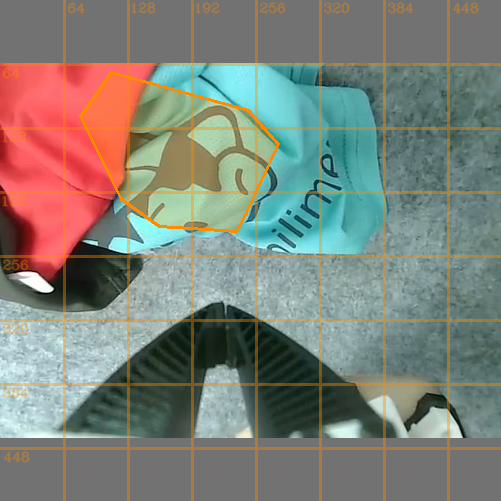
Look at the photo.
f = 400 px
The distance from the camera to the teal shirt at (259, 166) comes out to 15.8 centimeters.
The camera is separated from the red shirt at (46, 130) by 15.4 centimeters.
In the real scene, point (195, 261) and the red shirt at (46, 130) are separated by 9.9 centimeters, point to point.
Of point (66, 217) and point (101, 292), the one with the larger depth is point (101, 292).
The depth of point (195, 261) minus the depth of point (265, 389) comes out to 13.1 centimeters.
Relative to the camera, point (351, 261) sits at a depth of 21.8 centimeters.
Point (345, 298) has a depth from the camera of 22.4 centimeters.
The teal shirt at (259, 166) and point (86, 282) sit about 11.1 centimeters from each other.
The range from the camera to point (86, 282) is 20.5 centimeters.
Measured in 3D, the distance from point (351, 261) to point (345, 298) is 2.2 centimeters.
